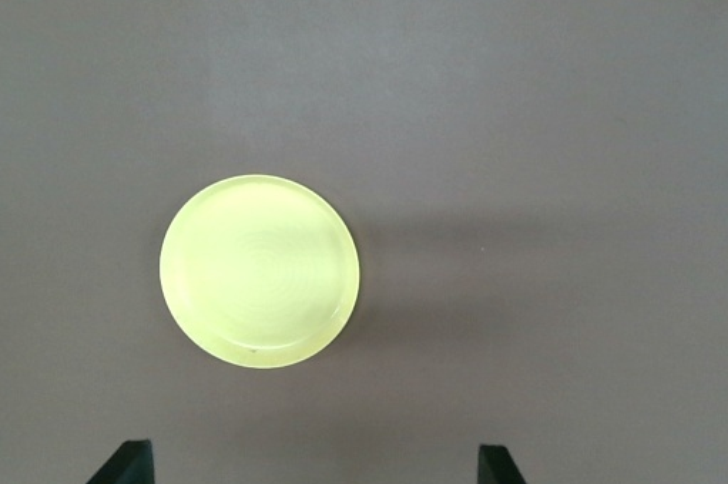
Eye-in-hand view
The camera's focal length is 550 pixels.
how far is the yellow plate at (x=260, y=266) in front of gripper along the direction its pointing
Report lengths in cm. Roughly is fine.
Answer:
approximately 37 cm
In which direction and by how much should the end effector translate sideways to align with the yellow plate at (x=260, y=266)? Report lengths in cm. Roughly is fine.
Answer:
left by 8 cm
